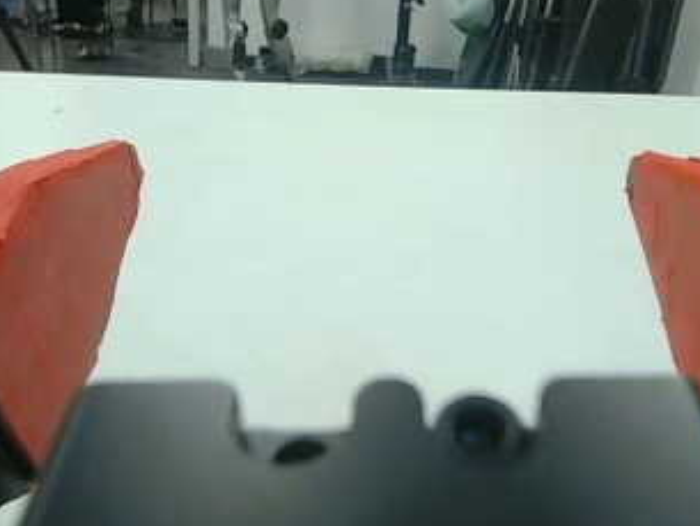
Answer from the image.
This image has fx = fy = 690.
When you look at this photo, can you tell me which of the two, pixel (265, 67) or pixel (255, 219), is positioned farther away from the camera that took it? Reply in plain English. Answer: It would be pixel (265, 67).
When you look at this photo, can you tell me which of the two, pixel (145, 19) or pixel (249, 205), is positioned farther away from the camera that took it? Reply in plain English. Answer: It would be pixel (145, 19).
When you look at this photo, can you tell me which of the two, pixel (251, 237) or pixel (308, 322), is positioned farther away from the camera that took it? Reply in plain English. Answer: It would be pixel (251, 237).
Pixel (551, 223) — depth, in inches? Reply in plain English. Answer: The depth is 15.7 inches.
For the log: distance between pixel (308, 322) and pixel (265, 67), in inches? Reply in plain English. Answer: They're about 130.2 inches apart.
